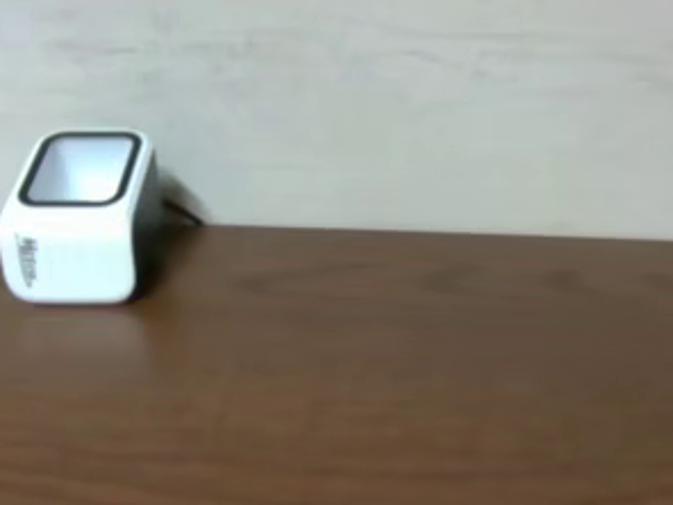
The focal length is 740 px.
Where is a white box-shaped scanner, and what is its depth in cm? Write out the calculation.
Location: (71, 208)
Opposite edges: (3, 212), (140, 219)
Span in the image = sqrt((140 - 3)**2 + (219 - 212)**2) = 137 px
Physical span ~ 8.8 cm
Depth = focal length * physical span / span in the image = 740 * 8.8 / 137 = 47.5 cm
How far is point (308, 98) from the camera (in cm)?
56.3
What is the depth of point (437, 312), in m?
0.50
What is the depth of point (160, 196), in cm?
56.9
